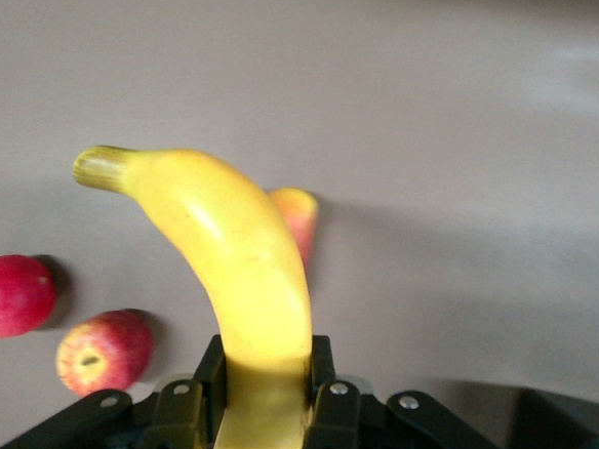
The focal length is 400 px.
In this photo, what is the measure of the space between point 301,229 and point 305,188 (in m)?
0.056

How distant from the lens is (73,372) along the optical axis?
320 mm

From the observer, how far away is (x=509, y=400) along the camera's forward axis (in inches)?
14.28

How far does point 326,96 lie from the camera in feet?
1.208

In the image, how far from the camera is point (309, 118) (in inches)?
14.55

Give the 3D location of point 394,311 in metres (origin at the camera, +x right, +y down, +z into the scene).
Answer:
(0.087, 0.080, 0.367)

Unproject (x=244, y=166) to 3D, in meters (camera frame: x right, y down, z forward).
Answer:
(-0.052, -0.055, 0.374)

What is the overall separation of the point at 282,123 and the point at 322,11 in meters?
0.110

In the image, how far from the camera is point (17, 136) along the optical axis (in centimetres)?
38.7

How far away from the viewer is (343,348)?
37.1 cm

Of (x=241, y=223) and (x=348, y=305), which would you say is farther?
(x=348, y=305)

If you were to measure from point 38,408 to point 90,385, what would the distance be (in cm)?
12.4

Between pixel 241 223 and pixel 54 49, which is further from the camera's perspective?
pixel 54 49

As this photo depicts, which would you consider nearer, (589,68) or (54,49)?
(589,68)

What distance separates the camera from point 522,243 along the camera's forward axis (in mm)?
360

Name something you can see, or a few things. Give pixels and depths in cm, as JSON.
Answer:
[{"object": "banana", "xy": [235, 269], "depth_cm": 12.6}]

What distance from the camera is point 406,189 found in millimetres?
365

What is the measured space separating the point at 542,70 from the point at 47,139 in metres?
0.471
